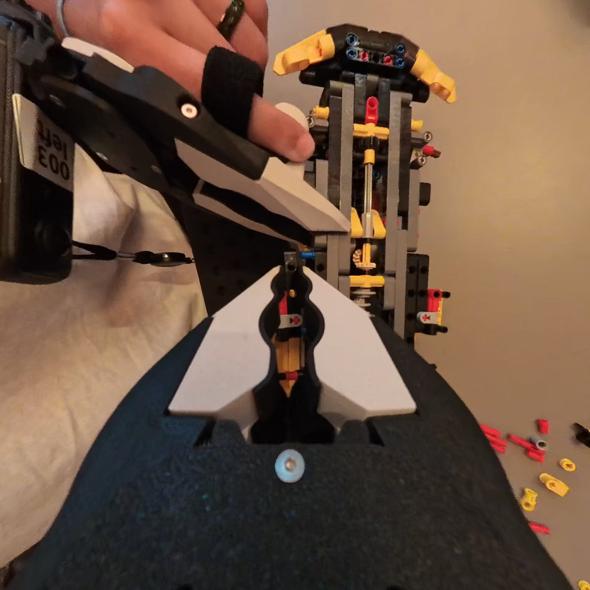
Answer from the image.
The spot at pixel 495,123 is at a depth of 197 mm.
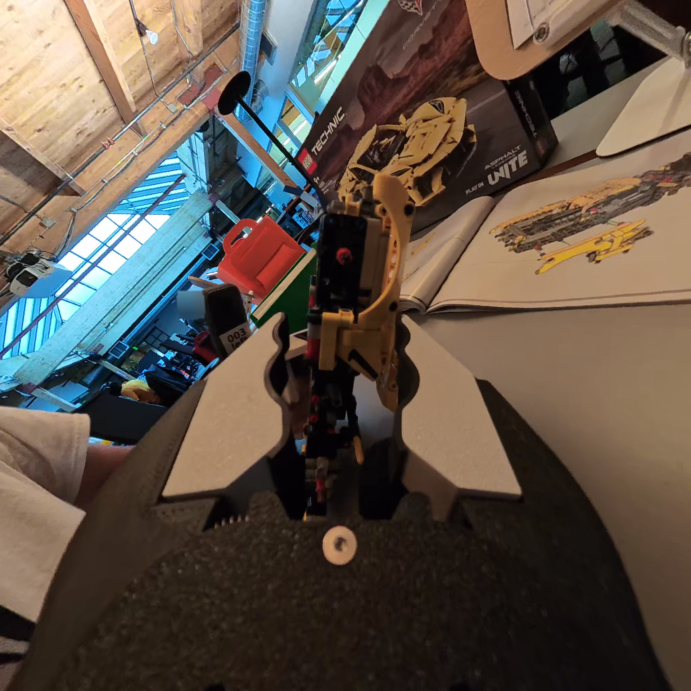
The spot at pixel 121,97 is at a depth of 3607 mm.
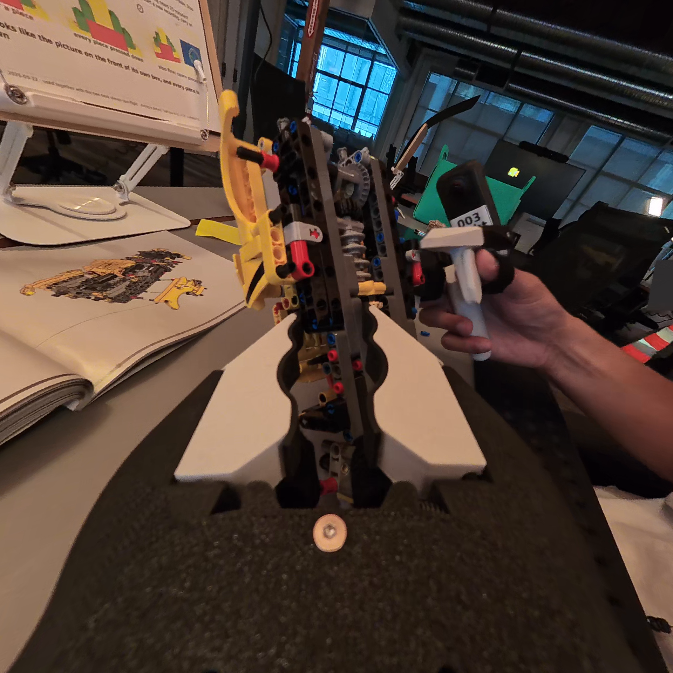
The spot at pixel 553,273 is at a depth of 1142 mm.
